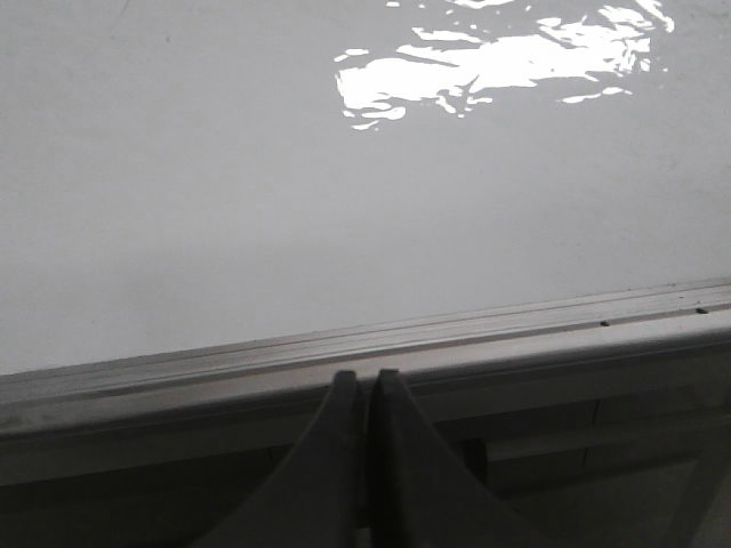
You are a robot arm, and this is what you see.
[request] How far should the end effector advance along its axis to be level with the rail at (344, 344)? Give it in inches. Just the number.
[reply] 2.4
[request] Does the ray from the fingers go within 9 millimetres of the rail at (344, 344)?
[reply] No.
